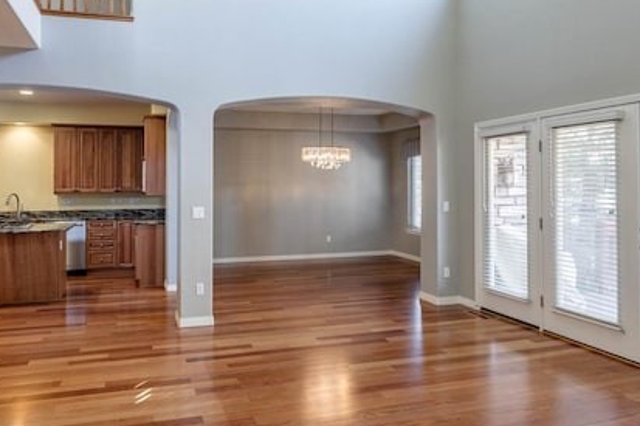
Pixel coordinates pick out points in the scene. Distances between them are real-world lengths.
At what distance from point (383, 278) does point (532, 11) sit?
404cm

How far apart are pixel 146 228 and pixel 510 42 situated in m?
4.87

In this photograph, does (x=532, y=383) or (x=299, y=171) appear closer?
(x=532, y=383)

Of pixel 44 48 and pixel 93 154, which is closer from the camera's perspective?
pixel 44 48

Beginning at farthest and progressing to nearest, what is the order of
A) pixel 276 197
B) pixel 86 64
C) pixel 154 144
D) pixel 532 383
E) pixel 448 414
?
1. pixel 276 197
2. pixel 154 144
3. pixel 86 64
4. pixel 532 383
5. pixel 448 414

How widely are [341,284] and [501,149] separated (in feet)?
9.26

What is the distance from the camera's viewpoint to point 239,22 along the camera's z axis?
4.79m

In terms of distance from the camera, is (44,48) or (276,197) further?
(276,197)

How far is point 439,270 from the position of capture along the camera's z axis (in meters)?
5.81

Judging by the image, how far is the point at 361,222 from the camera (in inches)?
381

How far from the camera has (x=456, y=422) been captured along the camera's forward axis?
2.90 meters

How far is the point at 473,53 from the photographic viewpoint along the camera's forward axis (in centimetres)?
552

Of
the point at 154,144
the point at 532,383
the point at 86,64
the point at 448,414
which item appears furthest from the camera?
the point at 154,144

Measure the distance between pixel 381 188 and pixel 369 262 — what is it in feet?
5.69

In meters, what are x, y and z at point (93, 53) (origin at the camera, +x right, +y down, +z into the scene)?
(-2.14, -1.51, 4.25)

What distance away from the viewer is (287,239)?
9.13 m

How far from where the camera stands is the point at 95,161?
7378mm

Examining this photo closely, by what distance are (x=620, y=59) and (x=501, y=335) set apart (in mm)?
2515

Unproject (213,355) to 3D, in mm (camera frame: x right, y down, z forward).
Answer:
(-887, 1169, 3823)

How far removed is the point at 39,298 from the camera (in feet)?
17.2

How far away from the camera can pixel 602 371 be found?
384 centimetres

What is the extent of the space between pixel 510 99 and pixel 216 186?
17.4 ft

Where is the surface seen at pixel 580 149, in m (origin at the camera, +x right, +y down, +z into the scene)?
(2.19, -0.54, 4.36)
